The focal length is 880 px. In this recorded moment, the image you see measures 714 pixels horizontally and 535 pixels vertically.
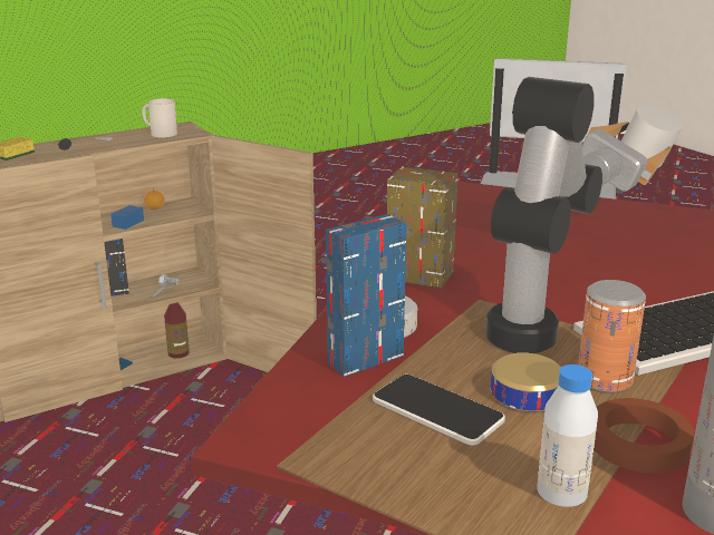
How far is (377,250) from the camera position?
1050 mm

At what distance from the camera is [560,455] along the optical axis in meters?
0.841

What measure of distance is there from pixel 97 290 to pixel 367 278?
5.241 feet

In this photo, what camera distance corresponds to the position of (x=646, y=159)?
1.373 meters

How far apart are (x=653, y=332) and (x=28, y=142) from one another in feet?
5.819

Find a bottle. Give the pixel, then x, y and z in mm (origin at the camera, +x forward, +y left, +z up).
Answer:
(568, 439), at (832, -199, -163)

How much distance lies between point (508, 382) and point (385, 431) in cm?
15.4

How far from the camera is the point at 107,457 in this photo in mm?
2319

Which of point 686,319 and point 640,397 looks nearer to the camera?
point 640,397

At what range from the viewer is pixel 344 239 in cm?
101.5

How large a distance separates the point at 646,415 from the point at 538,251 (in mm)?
237

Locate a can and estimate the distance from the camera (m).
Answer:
(524, 381), 1.009 m

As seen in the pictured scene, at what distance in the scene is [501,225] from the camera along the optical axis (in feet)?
3.586

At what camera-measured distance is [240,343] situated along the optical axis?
2.737 metres

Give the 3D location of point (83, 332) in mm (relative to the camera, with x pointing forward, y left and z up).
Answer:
(2490, 781, -186)

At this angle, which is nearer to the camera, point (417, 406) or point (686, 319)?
point (417, 406)

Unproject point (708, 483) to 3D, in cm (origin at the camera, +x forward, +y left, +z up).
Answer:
(81.9, -32.6, -20.0)

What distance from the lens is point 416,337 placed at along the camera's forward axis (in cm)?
118.5

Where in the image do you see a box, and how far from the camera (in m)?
(365, 293), 1.062 m
